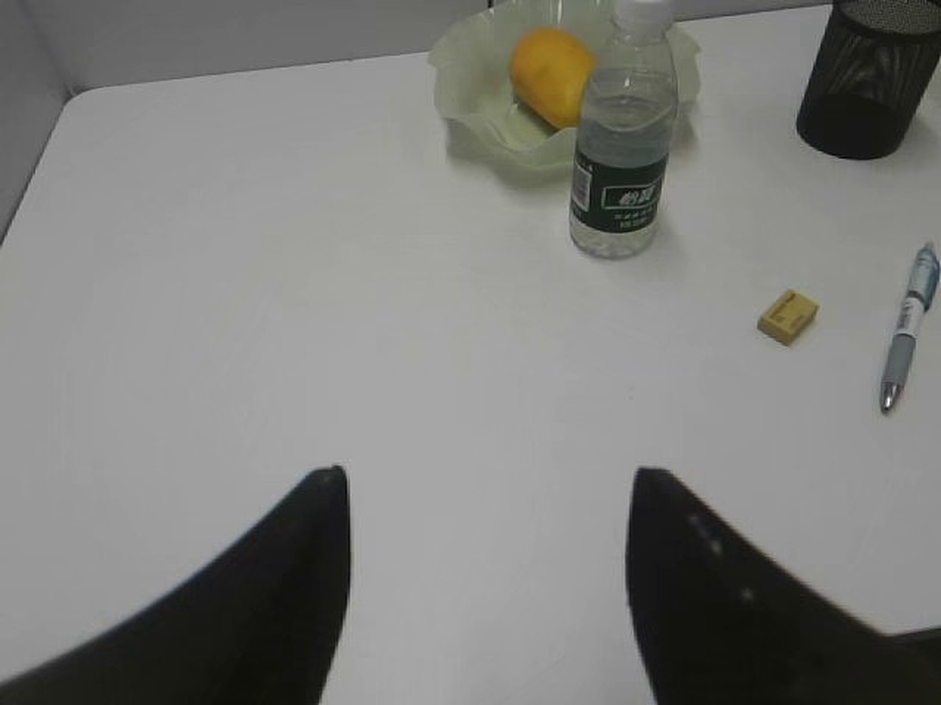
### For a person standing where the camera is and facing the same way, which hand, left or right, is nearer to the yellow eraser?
Right.

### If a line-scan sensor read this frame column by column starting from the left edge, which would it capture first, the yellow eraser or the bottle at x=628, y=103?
The bottle.

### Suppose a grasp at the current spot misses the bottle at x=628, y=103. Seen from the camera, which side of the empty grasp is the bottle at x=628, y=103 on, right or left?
Right.

